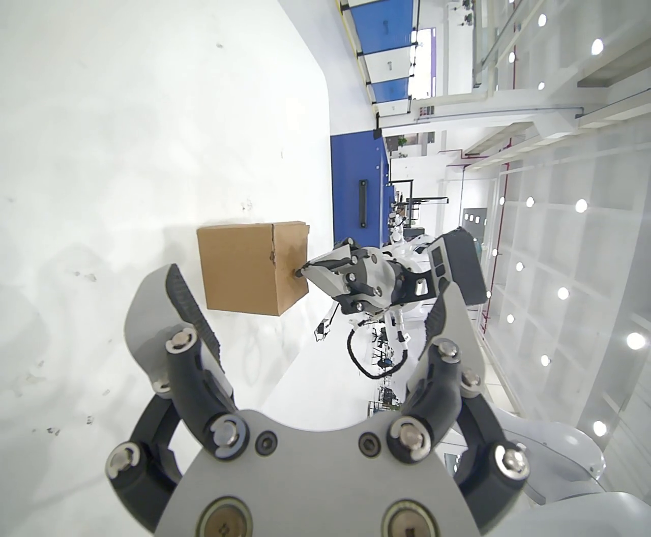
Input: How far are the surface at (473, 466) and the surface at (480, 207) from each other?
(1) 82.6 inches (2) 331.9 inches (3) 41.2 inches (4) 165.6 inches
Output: (2) 331.9 inches
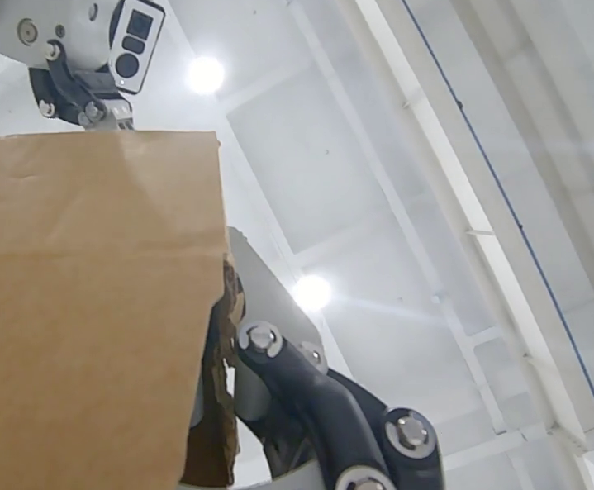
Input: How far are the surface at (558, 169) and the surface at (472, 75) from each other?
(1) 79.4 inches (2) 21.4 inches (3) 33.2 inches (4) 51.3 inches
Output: (4) 51.3 inches
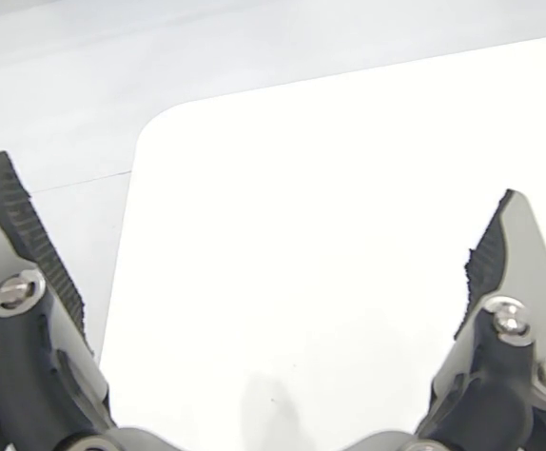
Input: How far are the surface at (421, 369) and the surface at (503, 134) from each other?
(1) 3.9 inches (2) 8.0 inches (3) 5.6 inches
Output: (2) 8.0 inches
